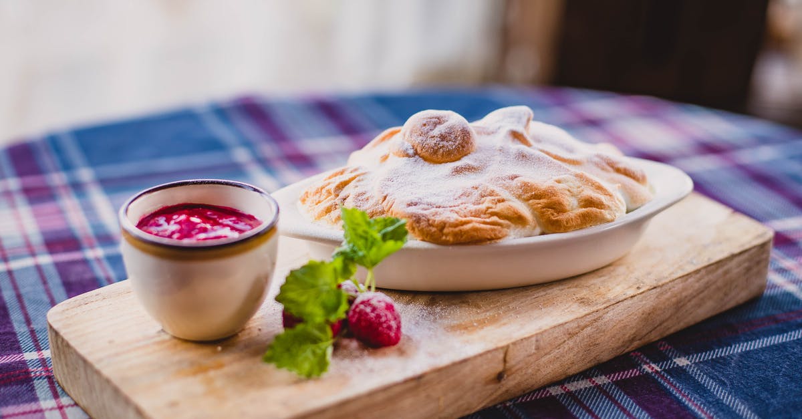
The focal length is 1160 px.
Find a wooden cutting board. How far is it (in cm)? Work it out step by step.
Location: (434, 335)
Edge pixels: (64, 385), (766, 272)
Size in the image = sqrt((766 - 64)**2 + (385 - 272)**2) = 711 px
Physical size ~ 29.9 cm
Depth = focal length * physical size / size in the image = 1160 * 29.9 / 711 = 48.8 cm
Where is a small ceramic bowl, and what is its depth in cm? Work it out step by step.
Location: (200, 266)
Edge pixels: (184, 338), (218, 180)
Size in the image = sqrt((218 - 184)**2 + (338 - 180)**2) = 162 px
Physical size ~ 6.4 cm
Depth = focal length * physical size / size in the image = 1160 * 6.4 / 162 = 45.8 cm
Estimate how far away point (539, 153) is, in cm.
54.5
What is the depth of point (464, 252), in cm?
50.2
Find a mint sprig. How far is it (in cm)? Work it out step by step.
Location: (326, 295)
Edge pixels: (280, 367), (379, 218)
Size in the image = sqrt((379 - 280)**2 + (367 - 218)**2) = 179 px
Physical size ~ 7.2 cm
Depth = focal length * physical size / size in the image = 1160 * 7.2 / 179 = 46.7 cm
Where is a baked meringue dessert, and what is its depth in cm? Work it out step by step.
Location: (481, 178)
Edge pixels: (301, 195), (647, 180)
Size in the image = sqrt((647 - 301)**2 + (195 - 180)**2) = 346 px
Physical size ~ 15.9 cm
Depth = focal length * physical size / size in the image = 1160 * 15.9 / 346 = 53.3 cm
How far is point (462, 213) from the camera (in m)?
0.504
